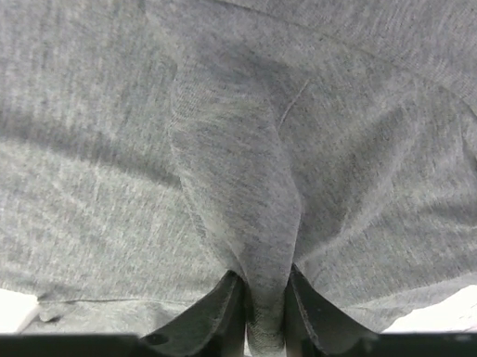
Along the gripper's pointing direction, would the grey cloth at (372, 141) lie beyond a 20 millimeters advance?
Yes.
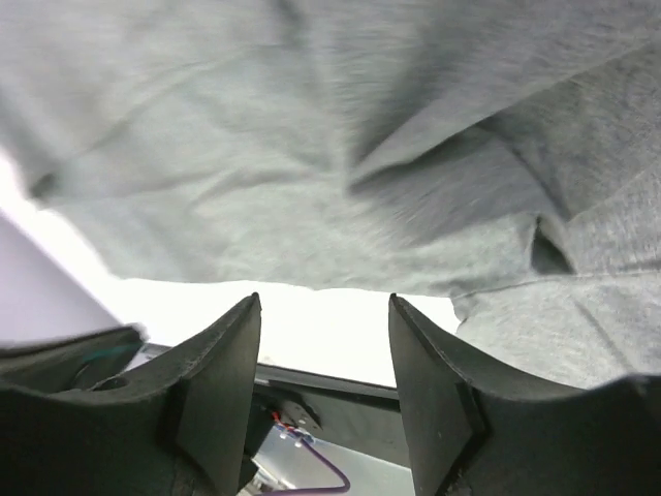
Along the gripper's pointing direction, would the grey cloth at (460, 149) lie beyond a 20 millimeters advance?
Yes.
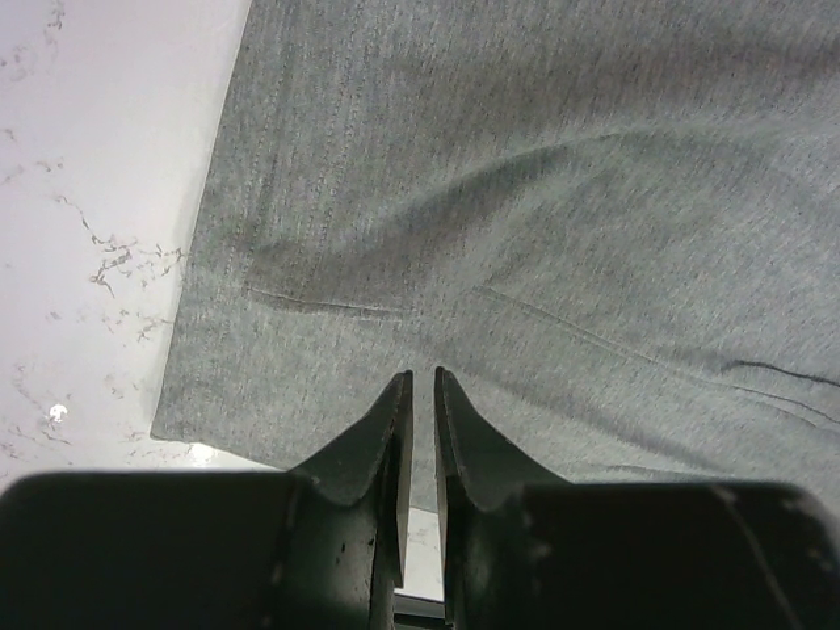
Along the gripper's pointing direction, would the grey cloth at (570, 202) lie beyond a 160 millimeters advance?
No.
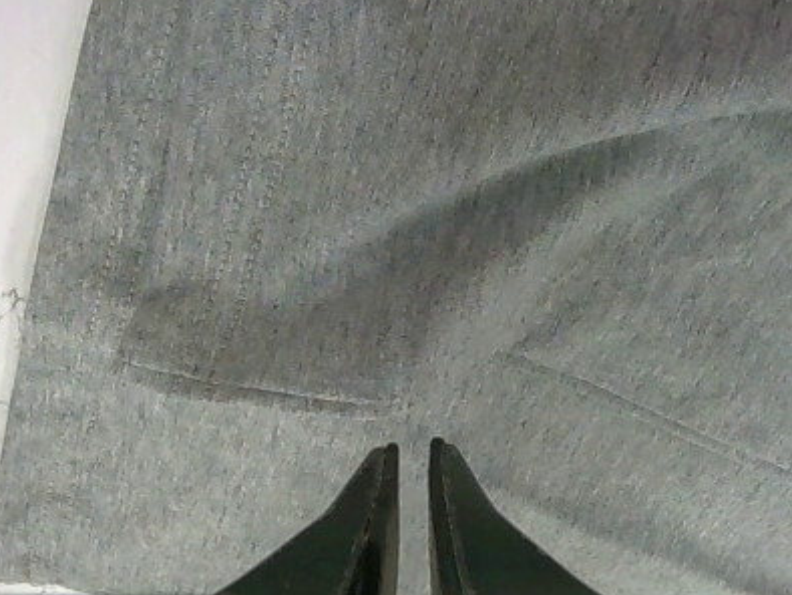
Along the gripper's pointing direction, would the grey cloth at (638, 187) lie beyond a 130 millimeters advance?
No.
